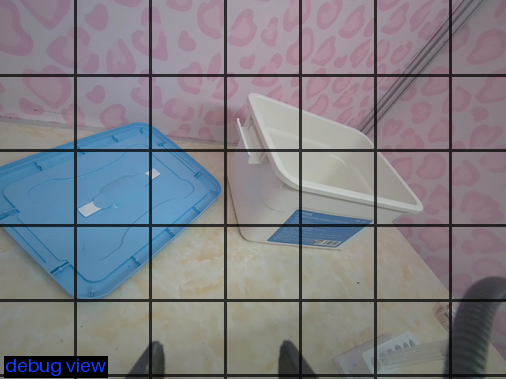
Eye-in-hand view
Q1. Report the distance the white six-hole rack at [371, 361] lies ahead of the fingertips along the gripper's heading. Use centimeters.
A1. 16.9 cm ahead.

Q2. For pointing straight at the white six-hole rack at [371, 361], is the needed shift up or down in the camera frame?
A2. The answer is down.

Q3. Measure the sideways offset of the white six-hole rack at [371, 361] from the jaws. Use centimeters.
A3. 22.8 cm to the right, more or less.

